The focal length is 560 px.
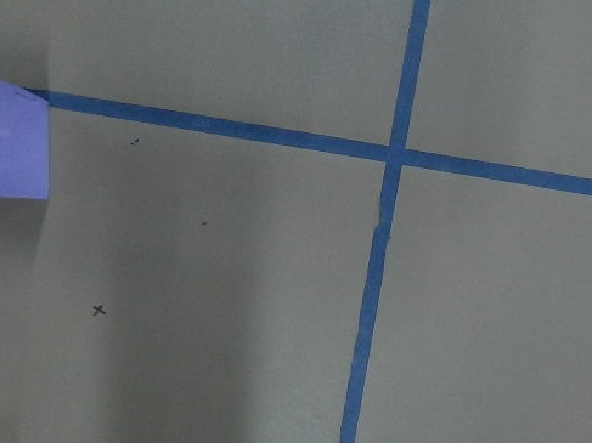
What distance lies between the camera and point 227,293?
0.346 m

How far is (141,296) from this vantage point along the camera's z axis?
34.9 cm

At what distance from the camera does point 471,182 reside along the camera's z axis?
0.341 meters

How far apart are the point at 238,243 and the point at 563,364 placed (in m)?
0.215

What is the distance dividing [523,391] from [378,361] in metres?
0.093

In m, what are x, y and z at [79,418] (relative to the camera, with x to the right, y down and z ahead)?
(-0.134, 0.122, 0.350)

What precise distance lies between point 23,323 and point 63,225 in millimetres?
66

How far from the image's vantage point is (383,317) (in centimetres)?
34.3

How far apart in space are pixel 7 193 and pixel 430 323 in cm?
25.0

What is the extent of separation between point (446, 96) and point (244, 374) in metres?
0.211

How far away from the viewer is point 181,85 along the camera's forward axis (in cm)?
34.8

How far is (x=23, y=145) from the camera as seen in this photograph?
0.321m

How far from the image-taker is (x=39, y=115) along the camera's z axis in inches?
13.36

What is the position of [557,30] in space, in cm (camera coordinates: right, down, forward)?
(15.9, -11.6, 33.9)

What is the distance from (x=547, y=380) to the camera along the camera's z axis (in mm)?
339

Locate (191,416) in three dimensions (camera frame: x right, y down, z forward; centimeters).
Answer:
(-6.5, 12.1, 34.7)

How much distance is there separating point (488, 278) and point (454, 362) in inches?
2.21

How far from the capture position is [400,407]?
1.124 feet
